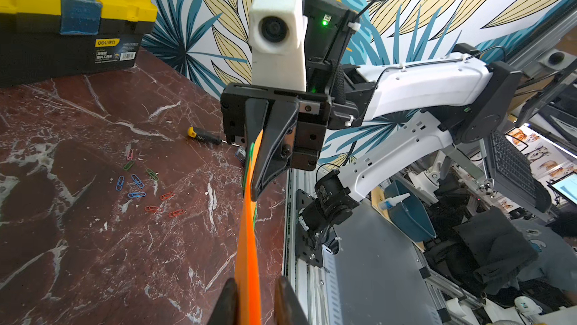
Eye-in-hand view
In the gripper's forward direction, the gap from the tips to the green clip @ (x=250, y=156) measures 88 millimetres.
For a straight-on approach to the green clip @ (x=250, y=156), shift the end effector 4 millimetres to the left and 13 millimetres up.
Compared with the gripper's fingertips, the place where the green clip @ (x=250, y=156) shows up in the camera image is higher.
